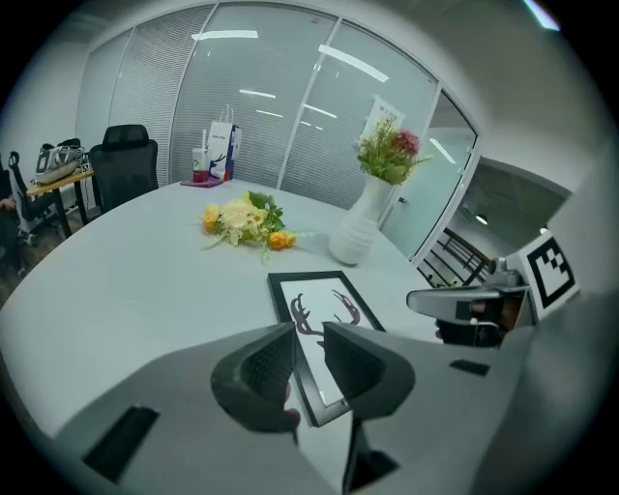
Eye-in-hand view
At what distance from the camera does pixel x=239, y=163 appear?
(A) 293 centimetres
(B) 175 centimetres
(C) 104 centimetres
-> (C)
How far from the camera would you say pixel x=317, y=134 is?
(A) 99 centimetres
(B) 63 centimetres
-> (A)
Say how far pixel x=357, y=351 is from pixel x=317, y=134.
(A) 287 centimetres
(B) 63 centimetres
(C) 614 centimetres
(D) 134 centimetres
-> (D)
Give the depth of pixel x=357, y=351 relative to the camera.
(A) 7 centimetres
(B) 14 centimetres
(C) 10 centimetres
-> (A)
I need to know: is pixel x=303, y=184 over 300 centimetres from the camera?
(A) Yes
(B) No
-> (B)
Guess how far pixel x=300, y=186 is from the lens.
(A) 261 centimetres
(B) 121 centimetres
-> (B)
depth from camera for pixel x=330, y=276
(A) 27 centimetres
(B) 13 centimetres
-> (A)
